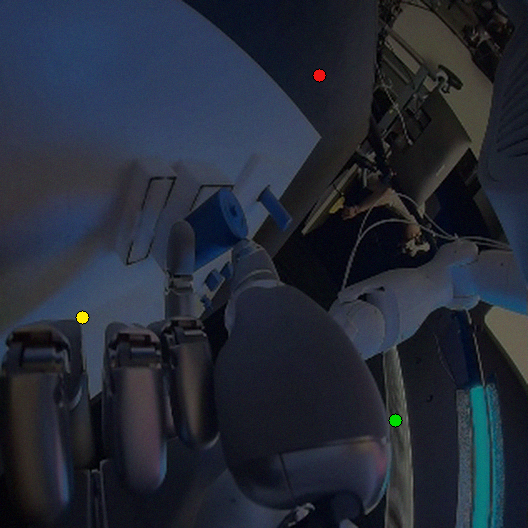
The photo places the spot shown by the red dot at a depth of 0.193 metres.
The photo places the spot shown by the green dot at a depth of 2.075 metres.
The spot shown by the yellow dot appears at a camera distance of 0.129 metres.
